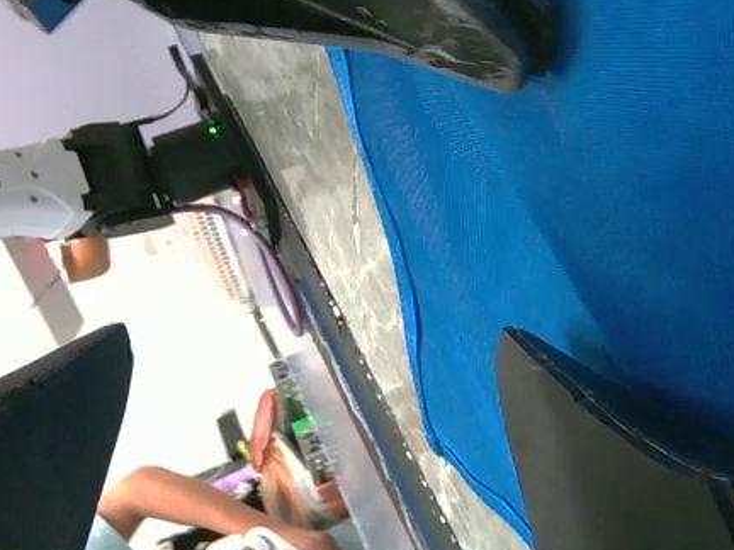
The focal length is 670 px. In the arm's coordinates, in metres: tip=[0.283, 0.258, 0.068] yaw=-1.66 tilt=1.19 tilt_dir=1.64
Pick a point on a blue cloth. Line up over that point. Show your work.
Blue cloth: at (651, 211)
Going straight down, the gripper lands at: (518, 265)
Gap right in the picture ≈ 0.021 m
Gap up in the picture ≈ 0.049 m
Picture right, in the arm's axes = (cos(yaw), sin(yaw)) = (cos(-1.66), sin(-1.66)) = (-0.089, -0.996)
Picture up, in the arm's axes = (-sin(yaw), cos(yaw)) = (0.996, -0.089)
Move = gap right * picture right + gap up * picture up = 0.021 * (-0.089, -0.996) + 0.049 * (0.996, -0.089) = (0.047, -0.025) m
Target = tip + move = (0.283, 0.258) + (0.047, -0.025) = (0.330, 0.233) m
Distance to move = sqrt(0.047^2 + (-0.025)^2) = 0.053 m
Lined up already (within 0.02 m)? 0.053 >= 0.02, so no
